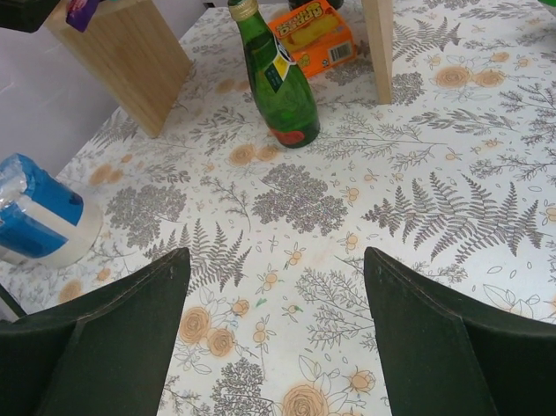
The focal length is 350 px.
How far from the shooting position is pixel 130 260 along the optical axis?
0.458 m

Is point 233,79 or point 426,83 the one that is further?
point 233,79

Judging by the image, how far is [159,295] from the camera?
11.2cm

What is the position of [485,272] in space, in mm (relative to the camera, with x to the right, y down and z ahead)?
(180, 56, 295)

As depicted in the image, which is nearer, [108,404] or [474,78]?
[108,404]

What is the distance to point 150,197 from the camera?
51.4 cm

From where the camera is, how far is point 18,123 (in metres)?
0.612

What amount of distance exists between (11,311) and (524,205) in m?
0.655

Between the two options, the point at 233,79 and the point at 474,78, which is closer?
the point at 474,78

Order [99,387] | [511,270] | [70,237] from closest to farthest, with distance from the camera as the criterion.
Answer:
[99,387], [511,270], [70,237]

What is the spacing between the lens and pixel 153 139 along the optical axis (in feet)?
1.952

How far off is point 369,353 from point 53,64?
70.9 centimetres

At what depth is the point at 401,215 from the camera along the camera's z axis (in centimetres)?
35.3

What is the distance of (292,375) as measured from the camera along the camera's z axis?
1.007ft

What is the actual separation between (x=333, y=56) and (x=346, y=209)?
26.1 centimetres

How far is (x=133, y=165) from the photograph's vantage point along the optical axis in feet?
1.885

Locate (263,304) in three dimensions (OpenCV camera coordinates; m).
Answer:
(-0.015, 0.100, 0.355)

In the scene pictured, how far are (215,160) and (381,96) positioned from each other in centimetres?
24.2

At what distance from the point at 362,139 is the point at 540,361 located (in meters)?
0.397

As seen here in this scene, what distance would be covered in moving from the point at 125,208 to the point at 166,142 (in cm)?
13.1

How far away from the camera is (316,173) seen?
0.422 meters

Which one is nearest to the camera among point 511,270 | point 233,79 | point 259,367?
point 511,270

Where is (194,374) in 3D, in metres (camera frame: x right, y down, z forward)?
(-0.083, 0.166, 0.341)
